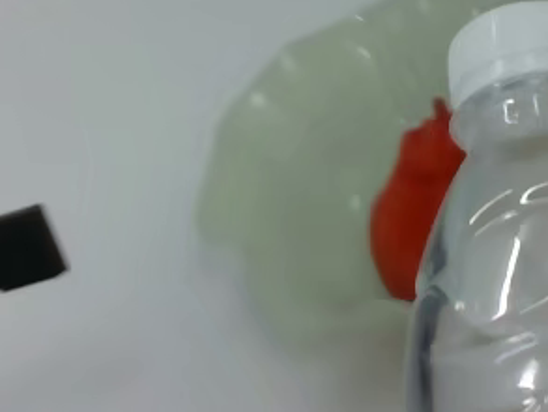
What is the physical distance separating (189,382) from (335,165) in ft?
0.391

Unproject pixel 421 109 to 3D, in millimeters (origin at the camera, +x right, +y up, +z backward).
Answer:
(71, 46, -538)

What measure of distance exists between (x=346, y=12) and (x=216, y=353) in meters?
0.250

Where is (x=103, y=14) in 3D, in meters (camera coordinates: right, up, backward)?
(-0.113, 0.128, -0.754)

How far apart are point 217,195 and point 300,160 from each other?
0.176ft

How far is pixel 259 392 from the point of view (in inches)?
18.36

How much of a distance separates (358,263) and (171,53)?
25.5 cm

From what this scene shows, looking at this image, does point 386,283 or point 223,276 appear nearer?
point 386,283

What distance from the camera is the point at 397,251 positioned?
42.8 centimetres

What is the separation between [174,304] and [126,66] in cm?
22.0

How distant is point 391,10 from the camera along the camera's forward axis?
54.5 centimetres

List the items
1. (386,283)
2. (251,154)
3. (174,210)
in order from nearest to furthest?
(386,283) → (251,154) → (174,210)

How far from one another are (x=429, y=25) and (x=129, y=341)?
20.3 centimetres

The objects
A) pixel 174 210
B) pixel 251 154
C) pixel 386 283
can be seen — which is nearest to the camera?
pixel 386 283

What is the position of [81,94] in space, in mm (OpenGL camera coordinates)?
(-116, 67, -686)

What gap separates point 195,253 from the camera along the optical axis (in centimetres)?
54.4

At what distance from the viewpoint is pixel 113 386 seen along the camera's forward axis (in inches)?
19.55

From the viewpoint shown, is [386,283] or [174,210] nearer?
[386,283]

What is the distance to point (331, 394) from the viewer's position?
45.2 centimetres

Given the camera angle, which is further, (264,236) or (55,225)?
(55,225)

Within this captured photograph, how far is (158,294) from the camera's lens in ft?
1.744

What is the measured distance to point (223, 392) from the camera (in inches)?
18.63

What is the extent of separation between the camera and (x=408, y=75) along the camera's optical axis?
0.536 meters
